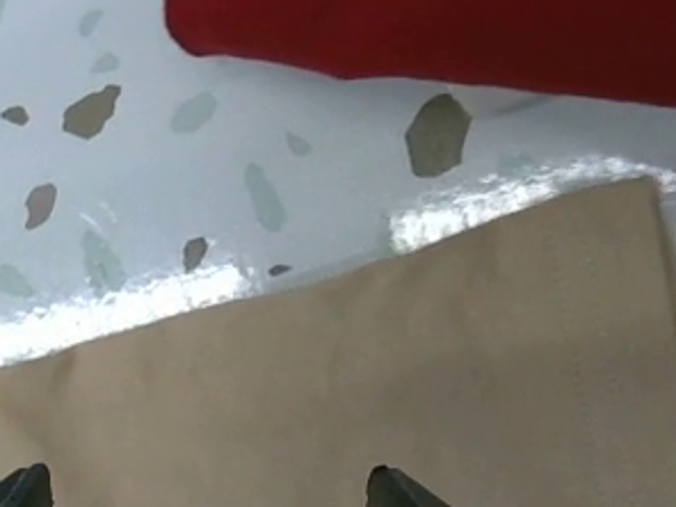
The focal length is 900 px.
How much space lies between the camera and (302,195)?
22.6 centimetres

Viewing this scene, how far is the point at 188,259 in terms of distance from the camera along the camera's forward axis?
0.766 ft

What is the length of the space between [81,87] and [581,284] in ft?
0.446

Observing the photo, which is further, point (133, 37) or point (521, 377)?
point (133, 37)

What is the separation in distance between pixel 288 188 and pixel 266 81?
0.027m

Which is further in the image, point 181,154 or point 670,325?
point 181,154

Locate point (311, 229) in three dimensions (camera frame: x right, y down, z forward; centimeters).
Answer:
(-0.7, -0.6, 22.5)

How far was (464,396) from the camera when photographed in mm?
217

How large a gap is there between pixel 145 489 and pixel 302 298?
0.230 ft

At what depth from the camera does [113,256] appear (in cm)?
23.9

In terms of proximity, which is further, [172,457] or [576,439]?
[172,457]

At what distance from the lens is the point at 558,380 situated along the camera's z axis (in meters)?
0.212

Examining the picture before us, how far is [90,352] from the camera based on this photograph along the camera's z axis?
241 millimetres

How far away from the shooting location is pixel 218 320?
0.232 m

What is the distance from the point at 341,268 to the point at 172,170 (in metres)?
0.051

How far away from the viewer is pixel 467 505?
8.54 inches

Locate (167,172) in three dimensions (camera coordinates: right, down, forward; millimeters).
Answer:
(-44, -21, 234)

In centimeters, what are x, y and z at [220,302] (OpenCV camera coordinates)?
(-3.1, 1.3, 23.1)

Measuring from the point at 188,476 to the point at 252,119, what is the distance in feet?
0.310

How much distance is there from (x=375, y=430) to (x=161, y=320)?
0.063 metres

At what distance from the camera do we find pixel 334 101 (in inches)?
8.80
